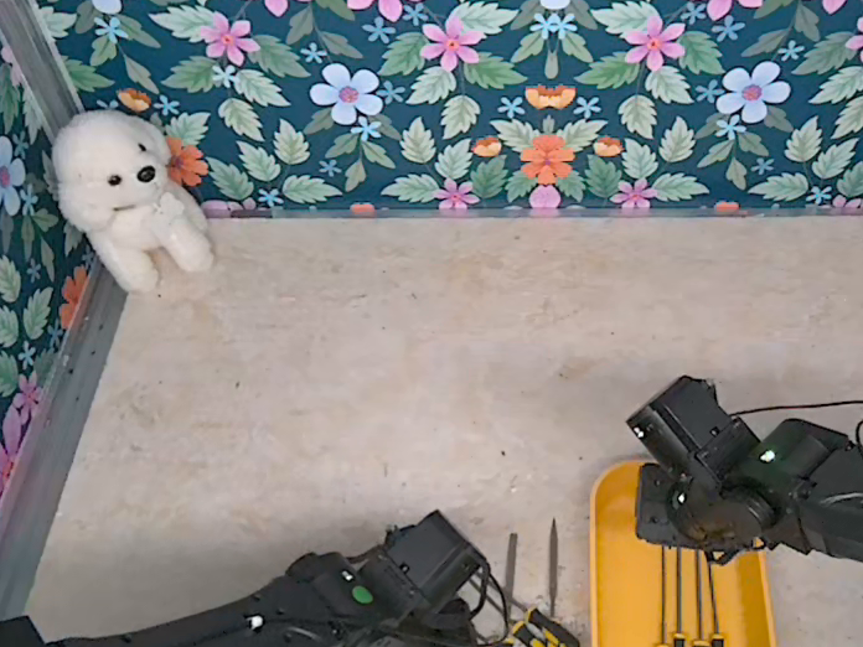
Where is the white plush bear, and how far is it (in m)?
(135, 218), 1.088 m
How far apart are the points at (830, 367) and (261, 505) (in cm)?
66.9
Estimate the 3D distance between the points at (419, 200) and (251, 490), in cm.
46.8
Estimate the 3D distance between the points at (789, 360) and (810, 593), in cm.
28.7
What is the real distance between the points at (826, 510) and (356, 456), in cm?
56.8
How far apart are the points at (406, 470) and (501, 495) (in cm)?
10.8
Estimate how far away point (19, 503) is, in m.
1.022
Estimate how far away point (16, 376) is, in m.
1.067
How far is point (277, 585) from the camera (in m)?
0.599
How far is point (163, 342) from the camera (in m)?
1.112
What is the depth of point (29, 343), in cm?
108.8
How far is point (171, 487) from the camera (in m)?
0.980
